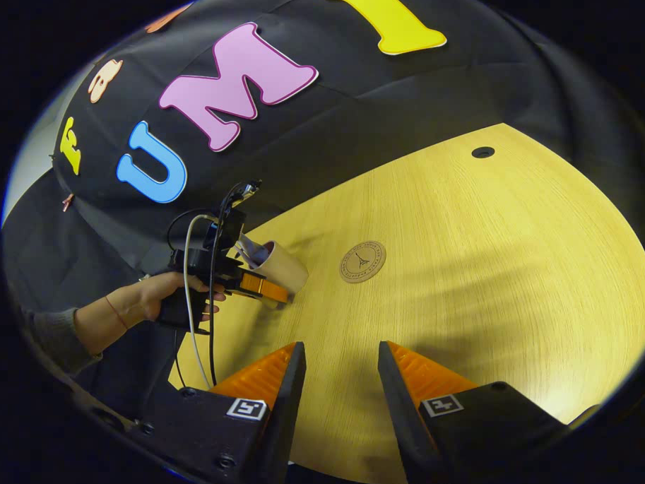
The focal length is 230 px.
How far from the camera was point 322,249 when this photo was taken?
1.539 feet

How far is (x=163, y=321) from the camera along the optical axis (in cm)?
25.0

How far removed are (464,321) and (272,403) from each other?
21.0cm

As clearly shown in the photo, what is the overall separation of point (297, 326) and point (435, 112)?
59.7 centimetres

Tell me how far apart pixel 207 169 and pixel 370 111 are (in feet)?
1.649

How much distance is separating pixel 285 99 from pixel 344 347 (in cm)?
57.0

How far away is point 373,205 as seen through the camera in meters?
0.466

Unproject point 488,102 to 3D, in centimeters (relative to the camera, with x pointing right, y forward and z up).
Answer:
(39.2, 33.3, 39.2)

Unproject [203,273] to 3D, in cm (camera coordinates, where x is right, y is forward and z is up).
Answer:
(-16.7, 28.6, -4.9)

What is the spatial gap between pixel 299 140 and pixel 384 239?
366 mm

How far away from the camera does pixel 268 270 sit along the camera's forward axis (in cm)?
38.4

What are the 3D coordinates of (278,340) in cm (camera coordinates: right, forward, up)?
(-7.8, 35.8, -19.3)

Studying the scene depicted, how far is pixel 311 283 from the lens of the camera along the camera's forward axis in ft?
1.357

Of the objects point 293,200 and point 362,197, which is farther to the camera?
point 293,200

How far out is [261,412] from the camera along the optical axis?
0.063 m

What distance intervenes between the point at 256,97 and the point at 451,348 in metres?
0.641

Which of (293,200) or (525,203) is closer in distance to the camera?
(525,203)

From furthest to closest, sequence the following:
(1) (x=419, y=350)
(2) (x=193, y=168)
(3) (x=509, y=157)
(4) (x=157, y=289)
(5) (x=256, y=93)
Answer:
(2) (x=193, y=168) > (5) (x=256, y=93) > (3) (x=509, y=157) > (4) (x=157, y=289) > (1) (x=419, y=350)

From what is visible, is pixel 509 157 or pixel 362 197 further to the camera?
pixel 362 197

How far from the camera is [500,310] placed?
6.81 inches

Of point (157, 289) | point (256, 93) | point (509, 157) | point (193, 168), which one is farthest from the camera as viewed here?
point (193, 168)

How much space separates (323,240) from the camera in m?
0.489

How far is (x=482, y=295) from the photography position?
20.0cm
